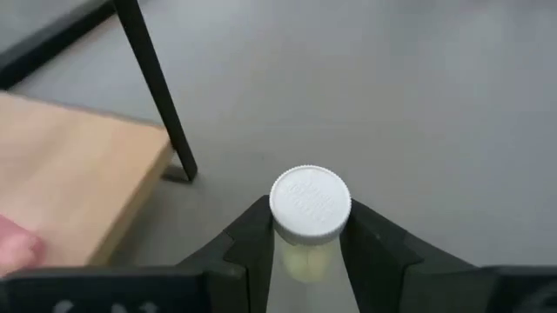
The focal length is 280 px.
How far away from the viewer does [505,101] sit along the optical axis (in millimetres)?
250

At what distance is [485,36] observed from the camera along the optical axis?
0.31 m

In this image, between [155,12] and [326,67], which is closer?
[326,67]

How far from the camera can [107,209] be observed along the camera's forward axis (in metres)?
0.13

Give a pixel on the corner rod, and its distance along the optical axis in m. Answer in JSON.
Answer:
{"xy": [157, 87], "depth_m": 0.131}

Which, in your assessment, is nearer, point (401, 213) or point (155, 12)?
point (401, 213)

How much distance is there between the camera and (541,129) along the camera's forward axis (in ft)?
0.76

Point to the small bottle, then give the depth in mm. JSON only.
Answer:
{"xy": [310, 209], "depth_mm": 92}

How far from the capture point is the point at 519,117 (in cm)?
23.8

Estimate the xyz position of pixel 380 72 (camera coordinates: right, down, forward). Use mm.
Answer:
(98, -85, 275)

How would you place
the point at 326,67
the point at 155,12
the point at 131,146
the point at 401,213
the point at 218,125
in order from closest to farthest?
the point at 131,146 → the point at 401,213 → the point at 218,125 → the point at 326,67 → the point at 155,12

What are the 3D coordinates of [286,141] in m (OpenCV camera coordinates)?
(0.005, -0.014, 0.226)

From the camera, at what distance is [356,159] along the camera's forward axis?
0.703 ft

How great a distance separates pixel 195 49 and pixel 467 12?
0.33 metres

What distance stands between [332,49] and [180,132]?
204mm

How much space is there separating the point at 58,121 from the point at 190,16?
23.3 centimetres

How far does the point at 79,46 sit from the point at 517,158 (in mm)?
430

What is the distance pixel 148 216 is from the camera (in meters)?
0.18

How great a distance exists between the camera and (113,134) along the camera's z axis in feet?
0.52
